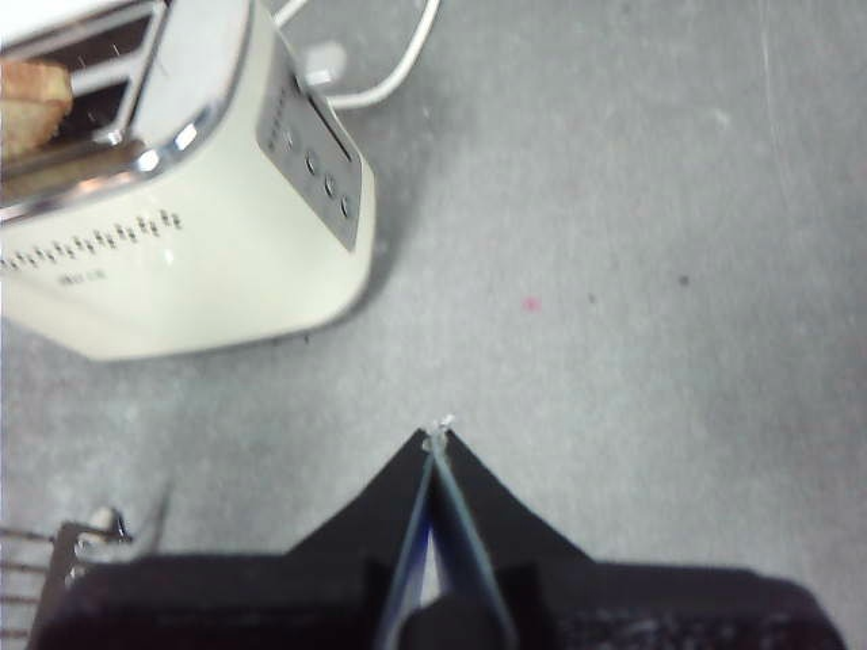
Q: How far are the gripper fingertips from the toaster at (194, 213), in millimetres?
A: 219 mm.
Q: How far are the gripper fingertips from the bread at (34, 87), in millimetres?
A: 259 mm.
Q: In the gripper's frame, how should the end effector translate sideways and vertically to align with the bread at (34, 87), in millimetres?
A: Left: 179 mm and up: 72 mm.
